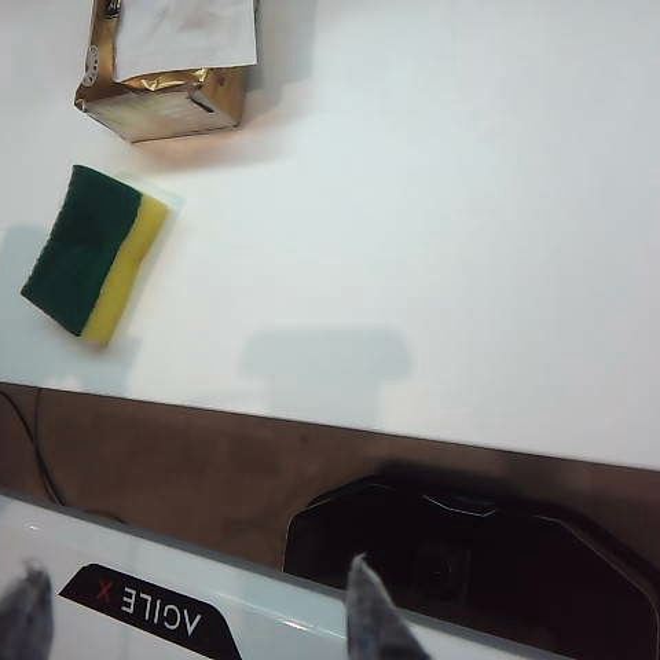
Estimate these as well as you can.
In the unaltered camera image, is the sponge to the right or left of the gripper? Left
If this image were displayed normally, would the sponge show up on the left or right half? Left
